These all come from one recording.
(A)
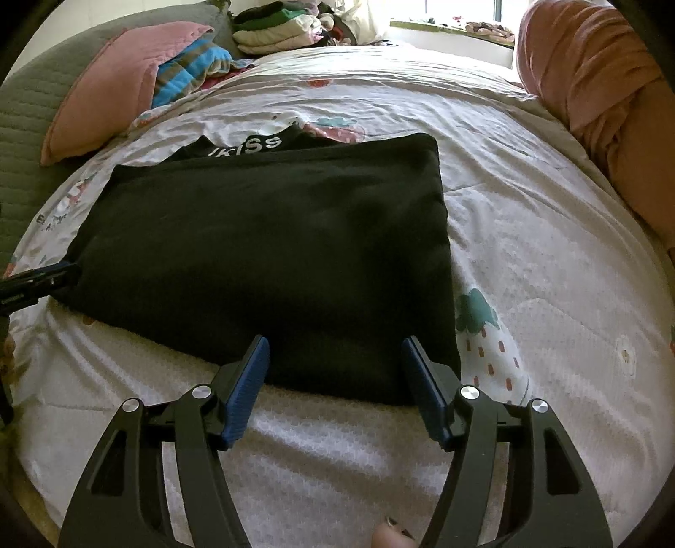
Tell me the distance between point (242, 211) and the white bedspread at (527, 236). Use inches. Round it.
I get 9 in.
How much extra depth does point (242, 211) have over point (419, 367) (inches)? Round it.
Approximately 3 in.
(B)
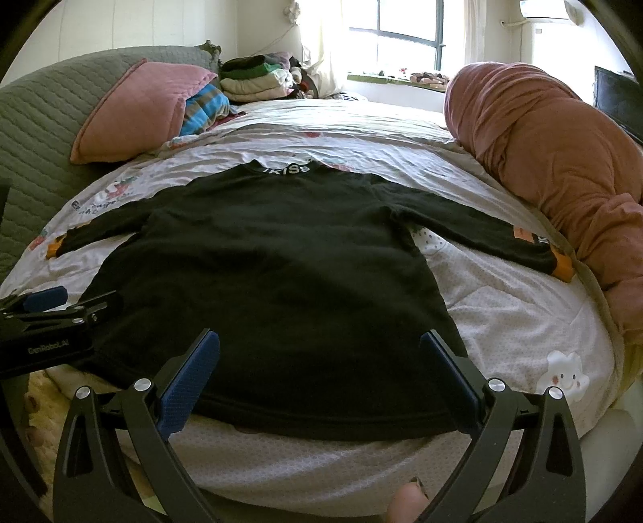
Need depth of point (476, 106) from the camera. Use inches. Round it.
I'd say 17 in.
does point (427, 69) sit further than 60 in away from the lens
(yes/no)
yes
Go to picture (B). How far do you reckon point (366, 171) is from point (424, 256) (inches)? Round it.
About 11 in.
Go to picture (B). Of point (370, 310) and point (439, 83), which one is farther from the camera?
Probably point (439, 83).
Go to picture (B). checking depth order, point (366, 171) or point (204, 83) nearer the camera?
Looks like point (366, 171).
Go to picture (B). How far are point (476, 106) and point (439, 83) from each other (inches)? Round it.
About 101 in, straight-line.
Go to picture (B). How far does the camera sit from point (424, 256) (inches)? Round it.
Point (424, 256) sits about 11 in away.
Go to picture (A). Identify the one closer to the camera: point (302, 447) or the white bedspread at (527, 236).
Point (302, 447) is closer.
